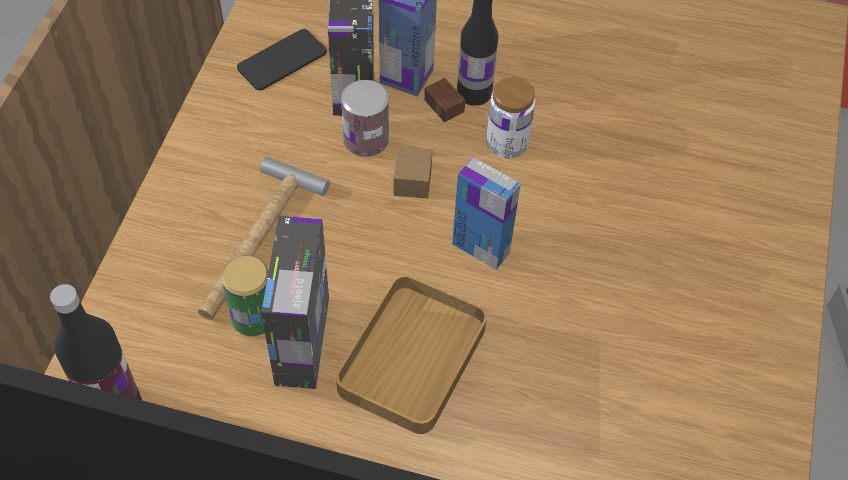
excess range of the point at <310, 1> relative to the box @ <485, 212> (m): 0.40
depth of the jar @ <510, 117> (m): 1.75
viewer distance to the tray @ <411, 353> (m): 1.64
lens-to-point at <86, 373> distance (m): 1.42
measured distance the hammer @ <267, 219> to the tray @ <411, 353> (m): 0.31
